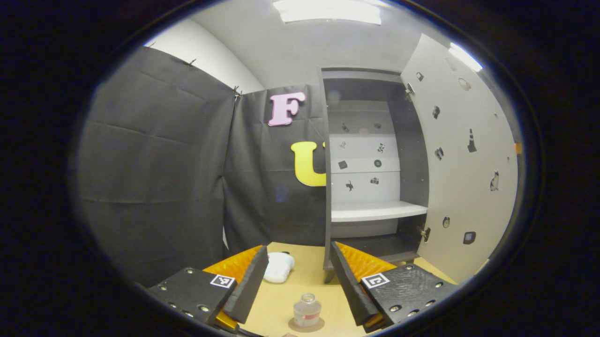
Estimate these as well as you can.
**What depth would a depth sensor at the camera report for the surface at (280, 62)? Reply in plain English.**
1945 millimeters, roughly.

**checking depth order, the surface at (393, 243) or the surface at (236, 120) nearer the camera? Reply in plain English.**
It's the surface at (393, 243).

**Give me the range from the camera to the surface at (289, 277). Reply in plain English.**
Close to 522 millimeters.

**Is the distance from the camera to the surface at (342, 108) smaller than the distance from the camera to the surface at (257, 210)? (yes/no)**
yes

